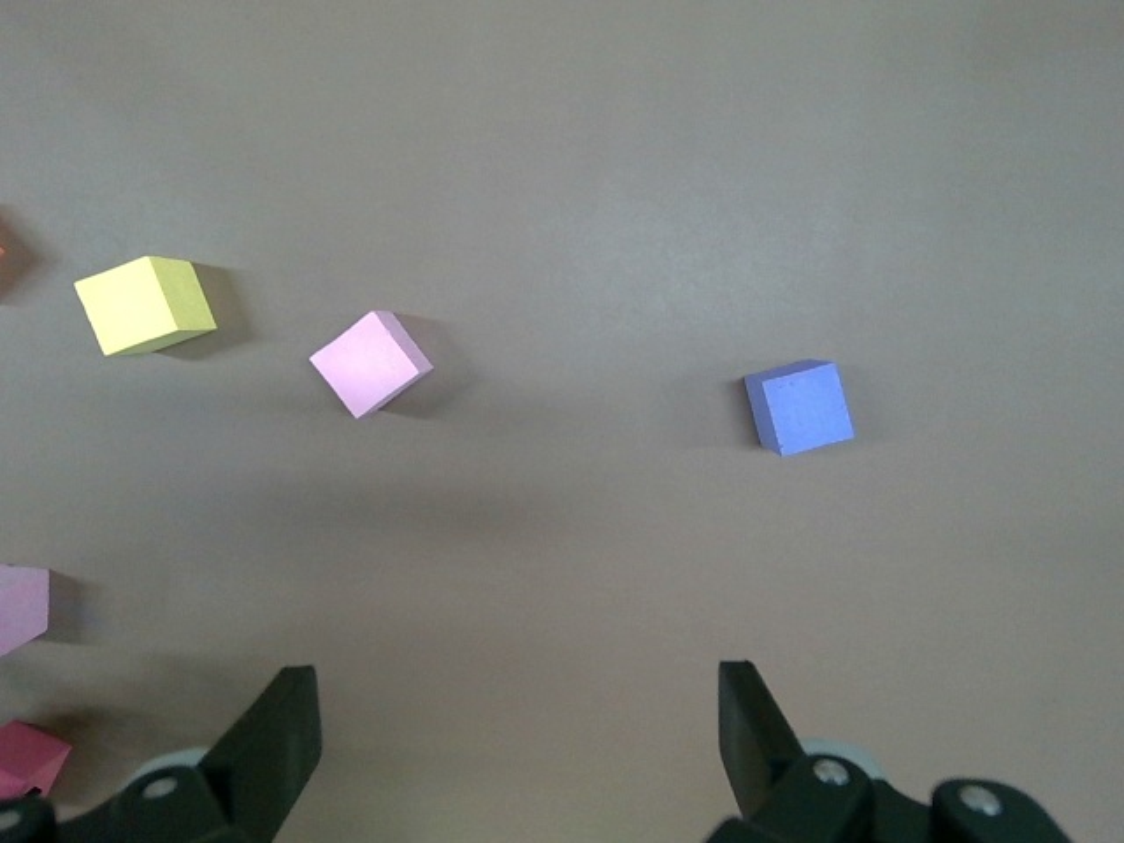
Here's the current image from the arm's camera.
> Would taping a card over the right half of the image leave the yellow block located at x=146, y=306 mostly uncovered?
Yes
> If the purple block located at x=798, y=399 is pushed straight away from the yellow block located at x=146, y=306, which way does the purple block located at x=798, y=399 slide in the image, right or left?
Right
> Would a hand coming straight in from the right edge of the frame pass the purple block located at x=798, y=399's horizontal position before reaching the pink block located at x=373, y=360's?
Yes
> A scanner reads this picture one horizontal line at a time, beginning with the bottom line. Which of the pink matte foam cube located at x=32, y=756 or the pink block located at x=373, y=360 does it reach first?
The pink matte foam cube
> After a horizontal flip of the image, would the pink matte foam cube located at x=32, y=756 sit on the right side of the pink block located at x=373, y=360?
Yes
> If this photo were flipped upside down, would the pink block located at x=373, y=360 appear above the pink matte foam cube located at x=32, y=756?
No
